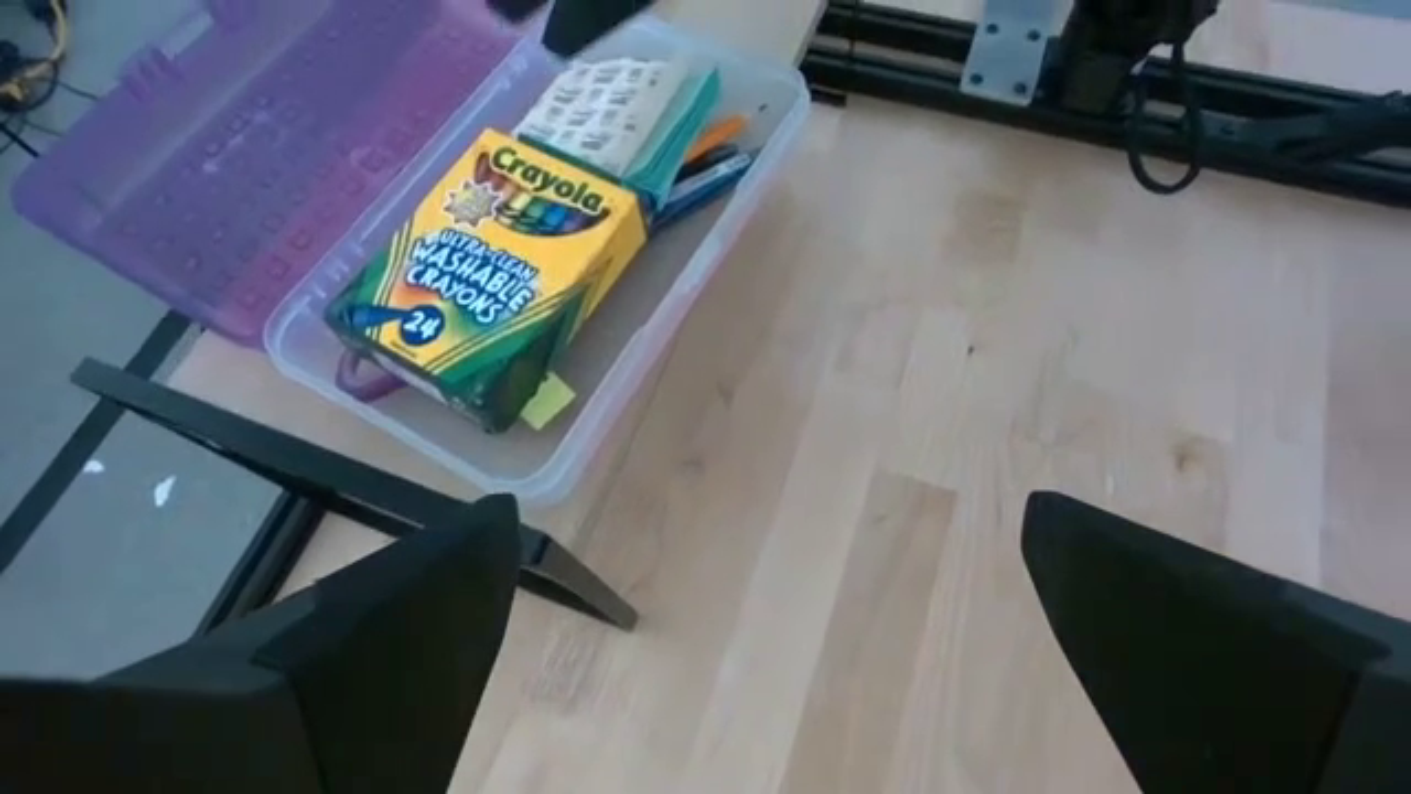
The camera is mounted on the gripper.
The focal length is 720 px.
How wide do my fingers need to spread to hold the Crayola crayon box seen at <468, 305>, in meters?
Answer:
0.076m
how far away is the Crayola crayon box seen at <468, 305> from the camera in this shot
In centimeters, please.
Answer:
24.7cm
